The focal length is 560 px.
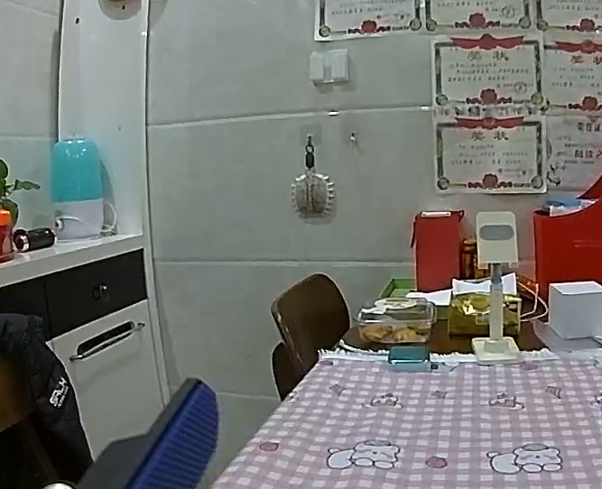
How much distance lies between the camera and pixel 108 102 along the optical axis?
158.3cm

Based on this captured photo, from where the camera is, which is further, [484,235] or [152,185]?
[152,185]

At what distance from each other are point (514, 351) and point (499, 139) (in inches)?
24.84

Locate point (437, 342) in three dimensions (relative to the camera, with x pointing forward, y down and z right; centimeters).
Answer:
(94.7, 17.3, 23.6)

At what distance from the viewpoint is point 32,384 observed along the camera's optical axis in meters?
0.93

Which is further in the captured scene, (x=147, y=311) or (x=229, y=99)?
(x=147, y=311)

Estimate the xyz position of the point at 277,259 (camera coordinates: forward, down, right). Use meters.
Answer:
(1.502, 0.040, -0.064)

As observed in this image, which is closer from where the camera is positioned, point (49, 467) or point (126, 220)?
point (49, 467)

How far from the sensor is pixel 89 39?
1.58m

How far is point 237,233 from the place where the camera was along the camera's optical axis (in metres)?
1.53

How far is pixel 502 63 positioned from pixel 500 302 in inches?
27.48

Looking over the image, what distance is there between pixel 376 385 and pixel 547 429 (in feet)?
0.87

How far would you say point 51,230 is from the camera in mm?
1408

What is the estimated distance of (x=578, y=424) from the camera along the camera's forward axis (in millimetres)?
578

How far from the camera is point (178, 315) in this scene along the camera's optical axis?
5.338 ft

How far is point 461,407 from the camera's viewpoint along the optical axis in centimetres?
67.7

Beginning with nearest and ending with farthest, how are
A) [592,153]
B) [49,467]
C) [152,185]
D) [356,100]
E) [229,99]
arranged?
1. [49,467]
2. [592,153]
3. [356,100]
4. [229,99]
5. [152,185]

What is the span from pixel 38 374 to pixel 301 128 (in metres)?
0.89

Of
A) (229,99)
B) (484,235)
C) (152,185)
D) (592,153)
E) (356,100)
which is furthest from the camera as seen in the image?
(152,185)

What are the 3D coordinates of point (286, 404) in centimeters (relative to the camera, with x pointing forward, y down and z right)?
(73.4, 21.5, -2.4)

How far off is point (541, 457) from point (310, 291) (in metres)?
0.69

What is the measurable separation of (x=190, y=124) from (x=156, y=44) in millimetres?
276

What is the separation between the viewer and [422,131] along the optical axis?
52.76 inches
